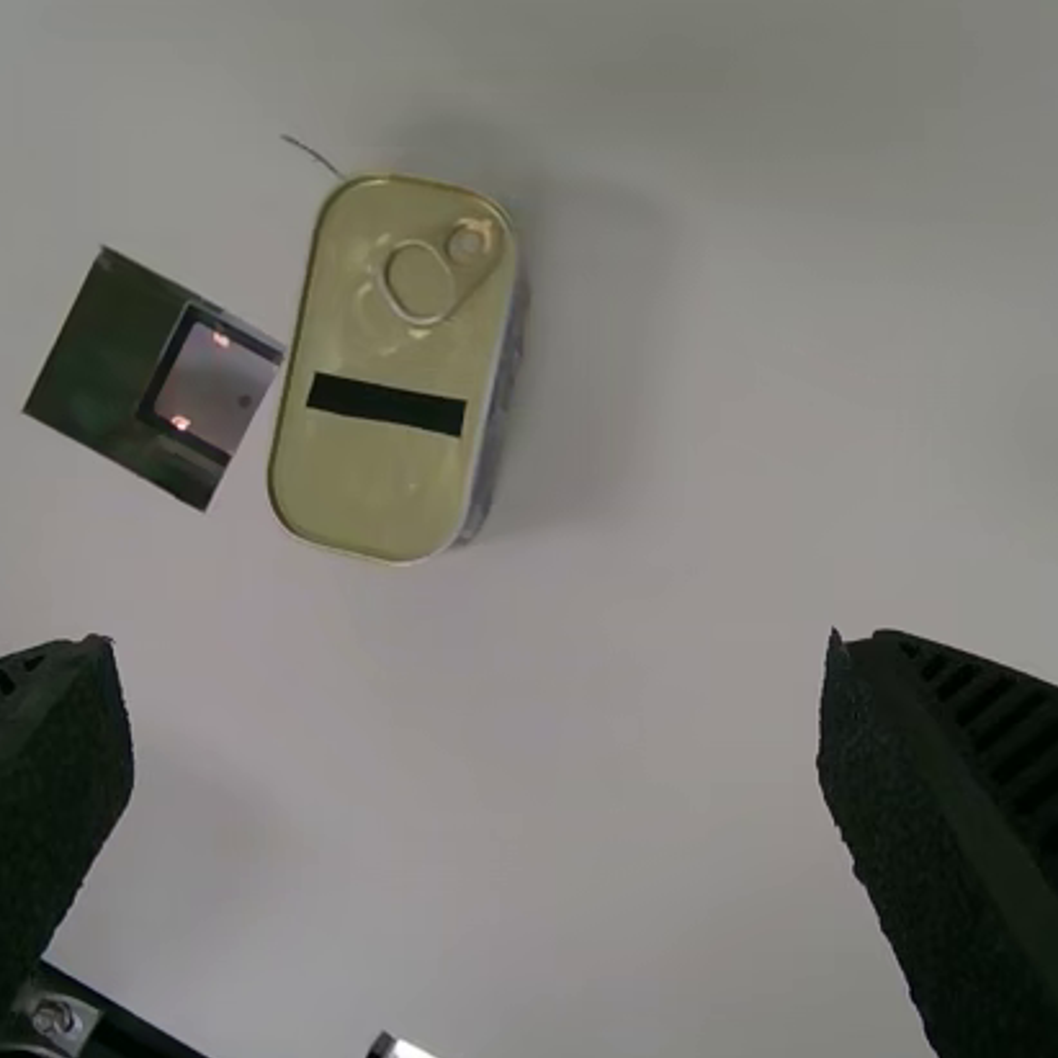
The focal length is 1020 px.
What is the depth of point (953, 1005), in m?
0.081
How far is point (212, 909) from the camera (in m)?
0.334
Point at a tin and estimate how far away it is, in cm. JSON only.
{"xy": [384, 397], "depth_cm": 27.3}
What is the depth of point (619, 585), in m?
0.315
